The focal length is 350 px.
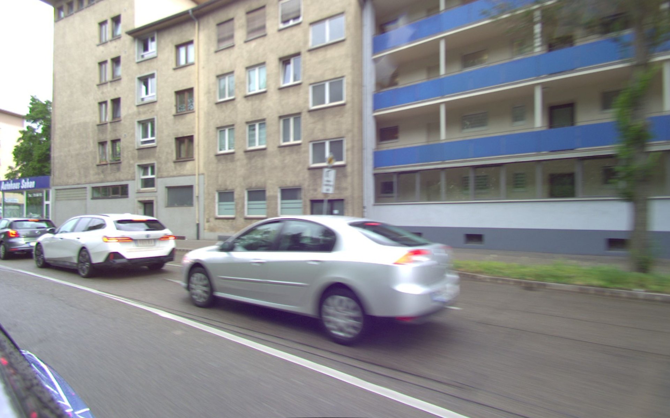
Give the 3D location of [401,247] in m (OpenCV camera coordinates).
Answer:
(0.78, 0.43, 3.79)

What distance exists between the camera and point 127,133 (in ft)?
76.0

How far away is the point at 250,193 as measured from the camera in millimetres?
18130

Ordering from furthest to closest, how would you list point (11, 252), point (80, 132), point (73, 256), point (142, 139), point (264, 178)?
1. point (80, 132)
2. point (142, 139)
3. point (264, 178)
4. point (11, 252)
5. point (73, 256)

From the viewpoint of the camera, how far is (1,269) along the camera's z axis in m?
9.61

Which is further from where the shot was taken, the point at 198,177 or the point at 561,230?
the point at 198,177

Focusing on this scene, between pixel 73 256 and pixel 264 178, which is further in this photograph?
pixel 264 178

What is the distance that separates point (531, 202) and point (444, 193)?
385 cm

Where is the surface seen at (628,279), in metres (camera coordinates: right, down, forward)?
(5.95, 1.40, 6.92)

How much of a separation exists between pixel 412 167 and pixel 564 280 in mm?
8338

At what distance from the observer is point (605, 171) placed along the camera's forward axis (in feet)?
40.8

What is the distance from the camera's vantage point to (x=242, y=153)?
1847cm

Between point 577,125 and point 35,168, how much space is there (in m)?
45.8

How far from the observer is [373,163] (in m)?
16.2

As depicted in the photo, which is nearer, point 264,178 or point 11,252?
point 11,252

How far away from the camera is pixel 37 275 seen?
8.64m

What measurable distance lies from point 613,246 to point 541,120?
470 centimetres

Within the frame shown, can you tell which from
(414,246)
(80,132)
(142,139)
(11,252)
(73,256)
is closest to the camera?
(414,246)

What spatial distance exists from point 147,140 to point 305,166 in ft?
40.8

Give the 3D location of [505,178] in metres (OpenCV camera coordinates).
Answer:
(7.08, -1.16, 14.05)

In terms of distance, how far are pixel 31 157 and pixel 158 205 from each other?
26.8m

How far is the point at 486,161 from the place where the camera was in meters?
13.3

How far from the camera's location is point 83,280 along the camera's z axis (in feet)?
26.0
